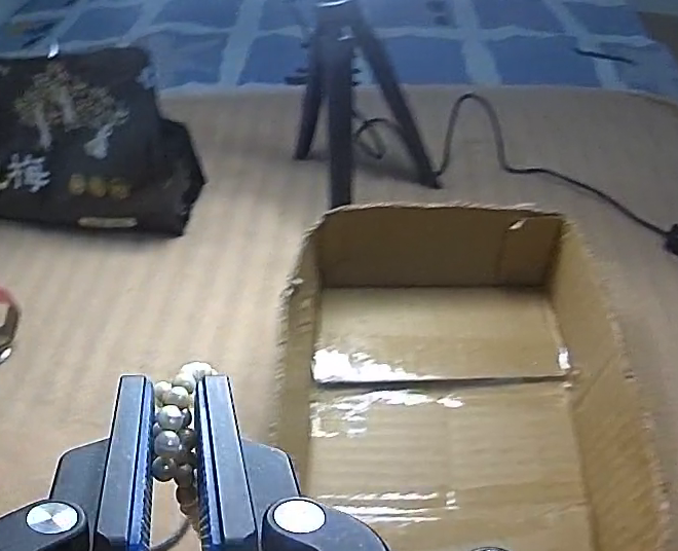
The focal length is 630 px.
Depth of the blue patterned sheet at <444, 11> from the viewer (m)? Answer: 0.786 metres.
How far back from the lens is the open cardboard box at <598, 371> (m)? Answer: 0.330 metres.
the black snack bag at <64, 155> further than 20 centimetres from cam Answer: Yes.
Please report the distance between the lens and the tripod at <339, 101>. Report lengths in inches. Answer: 16.1 inches.
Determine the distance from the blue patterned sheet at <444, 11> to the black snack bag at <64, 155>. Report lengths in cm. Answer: 55.9 centimetres.
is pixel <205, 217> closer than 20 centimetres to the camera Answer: No.
